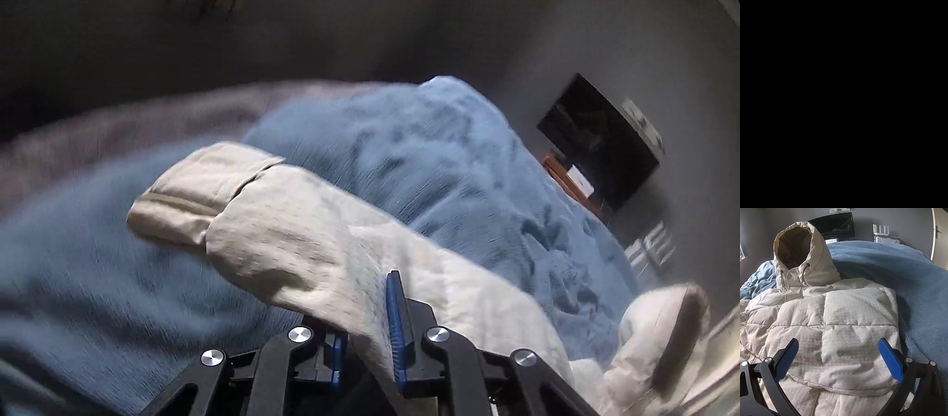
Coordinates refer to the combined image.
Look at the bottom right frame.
depth reading for the hooded puffer jacket located at (832,323) - 16 centimetres
depth reading for the blanket located at (911,284) - 25 centimetres
depth reading for point (799,273) - 27 centimetres
depth reading for point (817,264) - 24 centimetres
